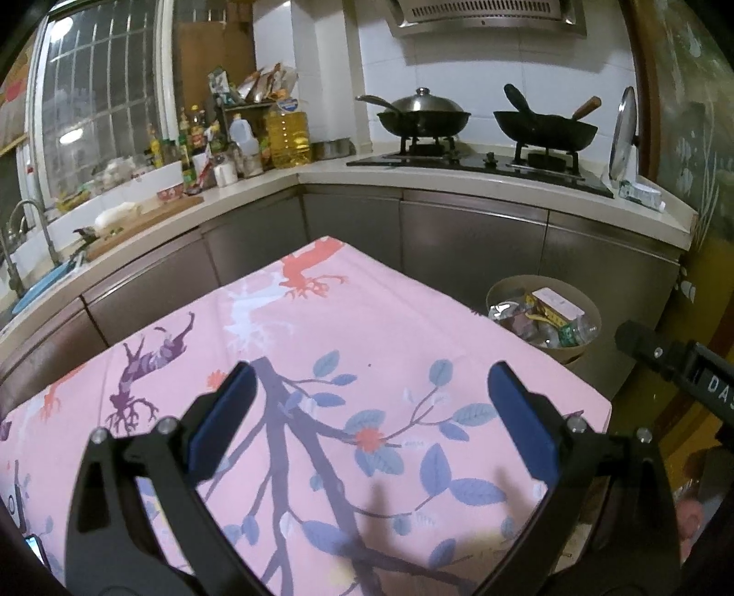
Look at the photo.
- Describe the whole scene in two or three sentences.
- This is a kitchen with a pale counter running along the walls above grey cabinets, with cookware on a stove and bottles grouped in the corner. In front is a table covered by a pink cloth printed with trees, leaves and deer-like animals. A bin full of rubbish stands beyond the table, and dark gripper fingers with blue pads reach in from the bottom.
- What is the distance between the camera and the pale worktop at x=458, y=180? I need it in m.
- About 0.575 meters.
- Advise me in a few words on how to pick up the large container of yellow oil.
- Keep it upright and grip it firmly.
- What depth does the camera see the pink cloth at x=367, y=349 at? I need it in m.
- About 0.337 meters.
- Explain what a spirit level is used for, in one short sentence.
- A spirit level shows whether a surface is perfectly horizontal or vertical.
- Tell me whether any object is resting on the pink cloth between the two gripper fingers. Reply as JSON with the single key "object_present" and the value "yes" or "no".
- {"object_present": "no"}
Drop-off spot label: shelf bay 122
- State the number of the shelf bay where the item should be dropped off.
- The item should go to shelf bay 122.
